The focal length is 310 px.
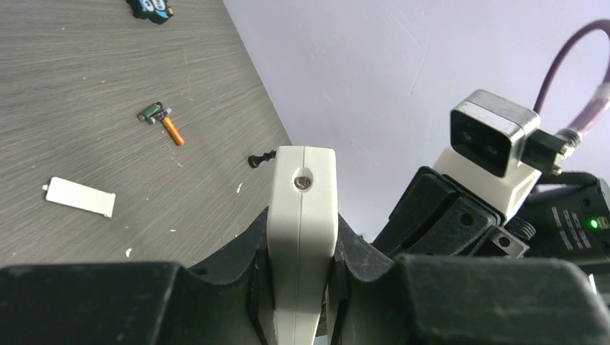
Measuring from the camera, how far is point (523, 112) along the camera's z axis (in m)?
0.172

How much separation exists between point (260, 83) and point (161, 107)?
0.352 meters

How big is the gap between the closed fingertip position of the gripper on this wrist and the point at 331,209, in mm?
63

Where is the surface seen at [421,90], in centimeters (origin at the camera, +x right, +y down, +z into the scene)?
(26.4, -18.9, 70.3)

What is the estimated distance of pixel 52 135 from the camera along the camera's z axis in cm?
30.1

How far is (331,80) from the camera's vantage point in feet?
2.414

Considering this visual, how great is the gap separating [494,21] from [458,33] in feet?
0.220

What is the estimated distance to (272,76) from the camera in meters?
0.761

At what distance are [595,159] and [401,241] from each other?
762mm

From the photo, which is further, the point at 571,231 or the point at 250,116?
the point at 250,116

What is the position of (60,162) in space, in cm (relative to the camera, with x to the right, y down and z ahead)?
(-23.9, -1.1, 30.0)

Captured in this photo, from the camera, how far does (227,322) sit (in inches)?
2.15

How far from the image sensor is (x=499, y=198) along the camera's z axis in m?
0.191

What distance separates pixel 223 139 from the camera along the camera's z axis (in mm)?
548

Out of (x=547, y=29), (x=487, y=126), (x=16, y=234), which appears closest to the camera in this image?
(x=487, y=126)

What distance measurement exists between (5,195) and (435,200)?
0.338 meters

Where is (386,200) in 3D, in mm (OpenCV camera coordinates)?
(220, 74, 837)

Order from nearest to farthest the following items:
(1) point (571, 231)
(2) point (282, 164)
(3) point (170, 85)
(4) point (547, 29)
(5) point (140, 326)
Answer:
(5) point (140, 326) < (2) point (282, 164) < (1) point (571, 231) < (3) point (170, 85) < (4) point (547, 29)

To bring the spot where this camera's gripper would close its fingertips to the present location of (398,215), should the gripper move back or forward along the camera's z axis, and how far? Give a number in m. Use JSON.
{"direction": "forward", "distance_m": 0.058}

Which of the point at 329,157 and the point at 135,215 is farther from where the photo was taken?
the point at 135,215

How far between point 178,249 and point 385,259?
369 millimetres

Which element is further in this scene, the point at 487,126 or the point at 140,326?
the point at 487,126

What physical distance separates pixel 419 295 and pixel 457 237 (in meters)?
0.172

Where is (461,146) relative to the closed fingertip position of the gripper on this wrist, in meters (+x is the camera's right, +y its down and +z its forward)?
(0.104, -0.036, 0.049)

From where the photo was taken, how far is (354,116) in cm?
76.1

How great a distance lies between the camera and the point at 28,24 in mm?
313

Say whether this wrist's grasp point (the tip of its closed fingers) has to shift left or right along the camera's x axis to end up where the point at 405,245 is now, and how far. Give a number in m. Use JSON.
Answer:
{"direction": "right", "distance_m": 0.068}
